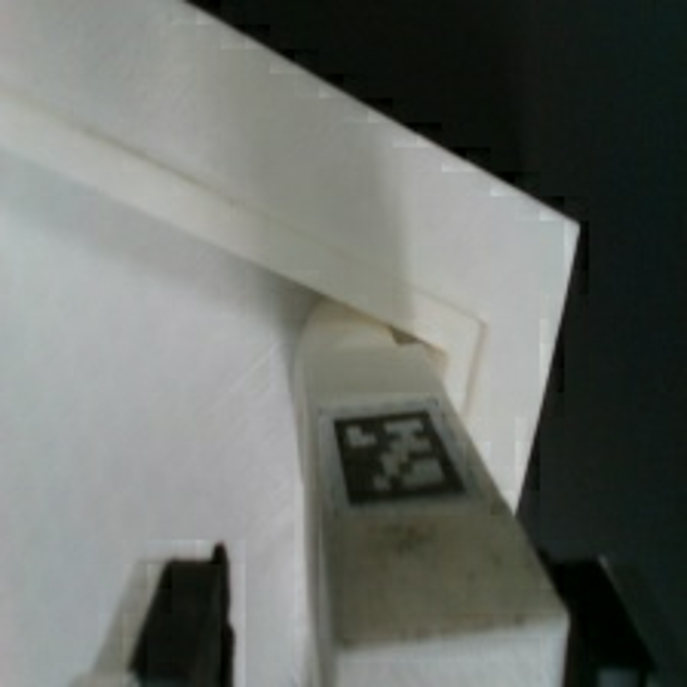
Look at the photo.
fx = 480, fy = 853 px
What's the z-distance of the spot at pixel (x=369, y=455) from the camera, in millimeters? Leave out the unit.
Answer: 90
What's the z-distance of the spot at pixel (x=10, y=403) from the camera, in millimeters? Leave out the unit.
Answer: 135
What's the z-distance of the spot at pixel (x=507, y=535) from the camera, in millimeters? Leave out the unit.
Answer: 75
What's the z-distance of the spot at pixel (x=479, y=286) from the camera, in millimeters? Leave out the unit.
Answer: 124
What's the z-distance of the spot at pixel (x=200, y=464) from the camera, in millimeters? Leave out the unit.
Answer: 148
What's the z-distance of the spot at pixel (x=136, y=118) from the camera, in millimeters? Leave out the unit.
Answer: 103
